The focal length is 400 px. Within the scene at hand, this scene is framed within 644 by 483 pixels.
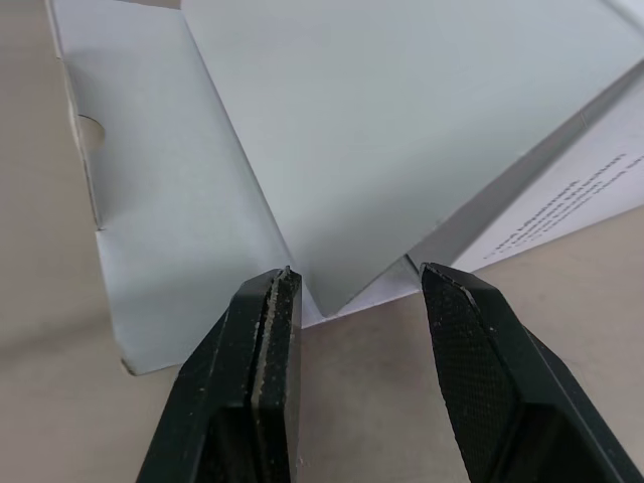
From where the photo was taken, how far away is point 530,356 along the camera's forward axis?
0.06m

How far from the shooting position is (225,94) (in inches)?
5.03

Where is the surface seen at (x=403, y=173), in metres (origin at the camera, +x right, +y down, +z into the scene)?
(0.017, -0.015, 0.086)

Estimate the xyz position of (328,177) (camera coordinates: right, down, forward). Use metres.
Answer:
(0.001, -0.016, 0.100)

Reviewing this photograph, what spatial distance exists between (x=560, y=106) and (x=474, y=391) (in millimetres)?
54

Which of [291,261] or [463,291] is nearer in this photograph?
[463,291]

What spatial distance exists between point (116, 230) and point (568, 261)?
0.495ft

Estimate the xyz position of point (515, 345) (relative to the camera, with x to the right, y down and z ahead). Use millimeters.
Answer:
(31, 17, 63)

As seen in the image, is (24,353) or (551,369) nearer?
(551,369)

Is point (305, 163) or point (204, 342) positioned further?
point (305, 163)

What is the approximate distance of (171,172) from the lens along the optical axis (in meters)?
0.13

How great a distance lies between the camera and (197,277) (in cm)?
10.6

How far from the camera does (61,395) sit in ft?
0.32

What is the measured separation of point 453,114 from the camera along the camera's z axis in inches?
3.10

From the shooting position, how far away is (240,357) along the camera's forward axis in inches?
2.41

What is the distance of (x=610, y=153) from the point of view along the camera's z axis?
0.08m

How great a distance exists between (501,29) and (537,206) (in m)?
0.04

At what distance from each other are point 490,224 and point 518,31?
4.0 cm

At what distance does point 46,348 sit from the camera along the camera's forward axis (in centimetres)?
10.1

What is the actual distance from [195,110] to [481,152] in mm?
112

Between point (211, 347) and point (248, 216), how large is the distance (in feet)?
0.18
